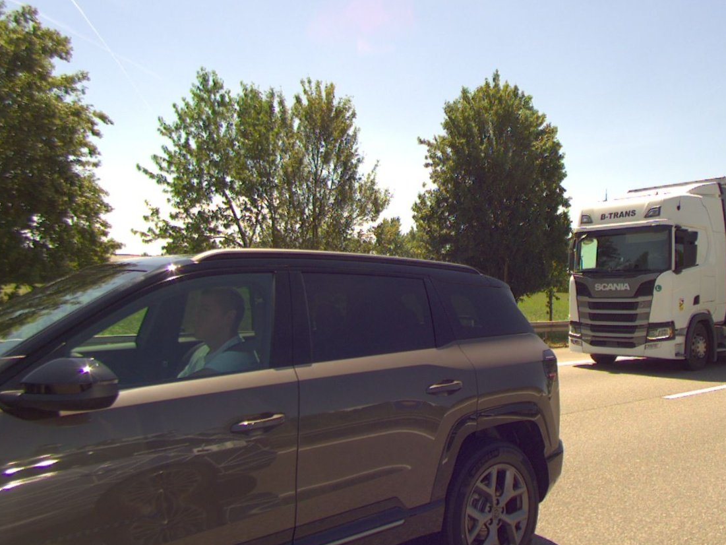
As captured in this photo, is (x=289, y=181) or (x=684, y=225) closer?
(x=684, y=225)

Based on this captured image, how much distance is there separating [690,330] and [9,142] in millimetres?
14987

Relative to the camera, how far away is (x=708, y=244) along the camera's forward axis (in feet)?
44.0

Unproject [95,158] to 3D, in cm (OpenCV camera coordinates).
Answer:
(-737, -303, 1868)

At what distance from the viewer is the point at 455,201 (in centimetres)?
2719

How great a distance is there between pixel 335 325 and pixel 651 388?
825cm

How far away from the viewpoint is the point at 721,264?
13.6m

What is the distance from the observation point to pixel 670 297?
12619 mm

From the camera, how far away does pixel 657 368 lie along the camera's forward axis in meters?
12.8

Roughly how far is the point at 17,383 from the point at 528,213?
80.2ft

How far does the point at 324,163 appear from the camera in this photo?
22.2 meters

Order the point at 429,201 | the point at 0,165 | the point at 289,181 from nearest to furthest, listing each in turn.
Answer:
the point at 0,165 → the point at 289,181 → the point at 429,201

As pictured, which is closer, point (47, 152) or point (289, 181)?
point (47, 152)

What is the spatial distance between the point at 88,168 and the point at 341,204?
7.39m

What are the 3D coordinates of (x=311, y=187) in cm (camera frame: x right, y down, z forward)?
(-156, -254, 2041)

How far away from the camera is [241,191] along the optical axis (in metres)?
19.2

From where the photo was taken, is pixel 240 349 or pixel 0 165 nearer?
pixel 240 349

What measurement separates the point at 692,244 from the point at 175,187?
1336 cm

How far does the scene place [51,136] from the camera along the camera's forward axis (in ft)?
53.0

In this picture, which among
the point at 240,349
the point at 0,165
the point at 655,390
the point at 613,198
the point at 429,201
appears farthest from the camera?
the point at 429,201

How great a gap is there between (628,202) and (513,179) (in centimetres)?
1132

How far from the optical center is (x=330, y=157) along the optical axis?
20.9 m

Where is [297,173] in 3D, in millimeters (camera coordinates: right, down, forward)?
(-1948, -2829, 19786)
